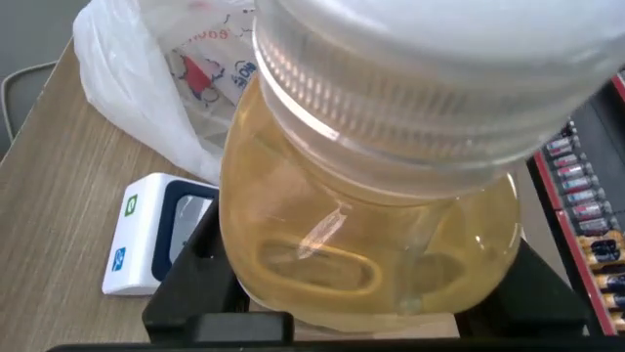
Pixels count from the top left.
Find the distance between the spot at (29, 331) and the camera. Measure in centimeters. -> It's about 21.5 cm away.
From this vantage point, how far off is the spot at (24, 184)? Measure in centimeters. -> About 23.8 cm.
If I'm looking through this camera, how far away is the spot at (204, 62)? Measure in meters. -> Roughly 0.389 m.
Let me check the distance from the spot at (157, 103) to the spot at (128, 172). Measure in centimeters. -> Close to 8.0 cm.
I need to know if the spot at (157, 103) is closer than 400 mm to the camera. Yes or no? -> Yes
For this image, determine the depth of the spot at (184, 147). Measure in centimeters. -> 28.7 cm from the camera.
